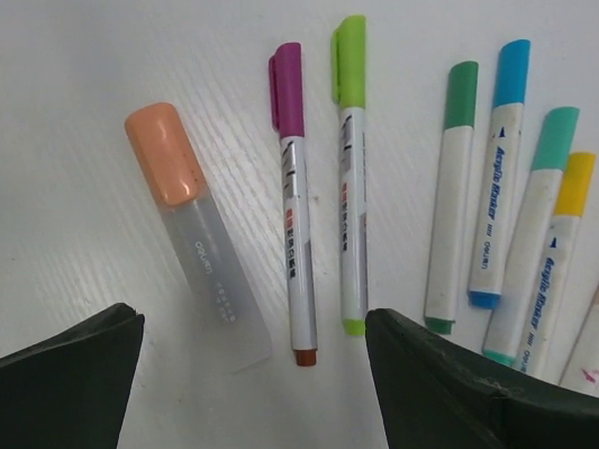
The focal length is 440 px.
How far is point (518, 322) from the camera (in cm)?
19.2
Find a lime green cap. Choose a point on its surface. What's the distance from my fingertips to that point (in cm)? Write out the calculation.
Where the fingertips would meet: pixel (251, 315), depth ≈ 14.9 cm
Lime green cap: pixel (350, 35), depth ≈ 19.2 cm
Forward = object depth - fingertip depth = 19.2 - 14.9 = 4.3 cm
Right of the fingertips ≈ 4.2 cm
Down from the fingertips ≈ -11.7 cm
Straight-line distance = √(forward² + right² + down²) = √(4.3² + 4.2² + (-11.7)²) = 13.2 cm
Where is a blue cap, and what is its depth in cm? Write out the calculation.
Pixel: (513, 66)
Edge pixels: (508, 102), (516, 41)
Apparent size = √((516 - 508)² + (102 - 41)²) = 62 px
True size ≈ 2.9 cm
Depth = focal length · true size / apparent size = 440 · 2.9 / 62 = 20.6 cm
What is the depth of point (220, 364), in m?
0.194
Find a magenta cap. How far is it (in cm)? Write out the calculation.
Pixel: (286, 63)
Edge pixels: (284, 44), (287, 136)
Apparent size = √((287 - 284)² + (136 - 44)²) = 92 px
True size ≈ 4.0 cm
Depth = focal length · true size / apparent size = 440 · 4.0 / 92 = 19.1 cm
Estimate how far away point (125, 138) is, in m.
0.195
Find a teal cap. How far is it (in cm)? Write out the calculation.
Pixel: (560, 122)
Edge pixels: (548, 167), (564, 107)
Apparent size = √((564 - 548)² + (167 - 107)²) = 62 px
True size ≈ 2.9 cm
Depth = focal length · true size / apparent size = 440 · 2.9 / 62 = 20.6 cm
